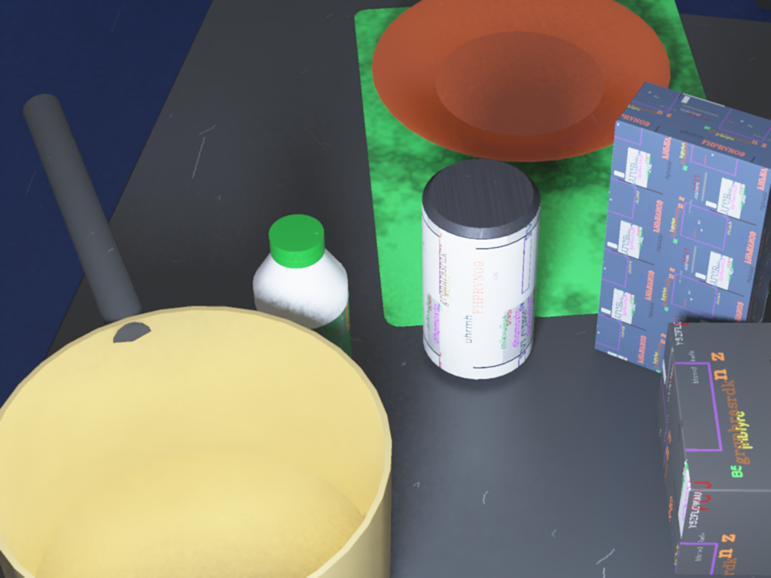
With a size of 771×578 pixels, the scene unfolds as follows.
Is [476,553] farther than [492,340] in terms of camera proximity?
No

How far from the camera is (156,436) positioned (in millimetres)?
967

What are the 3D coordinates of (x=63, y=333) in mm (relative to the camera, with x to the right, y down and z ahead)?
(-198, 27, 1059)

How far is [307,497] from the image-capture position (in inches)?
37.74

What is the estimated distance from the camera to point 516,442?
0.99 meters

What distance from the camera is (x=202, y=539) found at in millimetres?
940

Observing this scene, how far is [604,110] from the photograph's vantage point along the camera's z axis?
3.896 feet

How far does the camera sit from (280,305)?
0.95 metres

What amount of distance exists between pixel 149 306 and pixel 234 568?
0.21 meters

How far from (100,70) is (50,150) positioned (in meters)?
1.32

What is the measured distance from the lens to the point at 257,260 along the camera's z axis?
43.35 inches

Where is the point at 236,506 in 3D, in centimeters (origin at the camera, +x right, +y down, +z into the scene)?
(-8.3, 12.1, 95.5)

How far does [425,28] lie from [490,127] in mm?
111

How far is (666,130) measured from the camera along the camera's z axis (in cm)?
90.7

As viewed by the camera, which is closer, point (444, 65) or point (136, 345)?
point (136, 345)

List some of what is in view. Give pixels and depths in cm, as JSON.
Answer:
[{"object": "can", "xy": [479, 267], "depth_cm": 95.2}, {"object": "plate", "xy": [516, 74], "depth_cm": 122.3}]

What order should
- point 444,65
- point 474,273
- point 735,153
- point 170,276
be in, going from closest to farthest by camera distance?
point 735,153 < point 474,273 < point 170,276 < point 444,65

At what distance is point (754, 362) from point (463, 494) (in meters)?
0.18
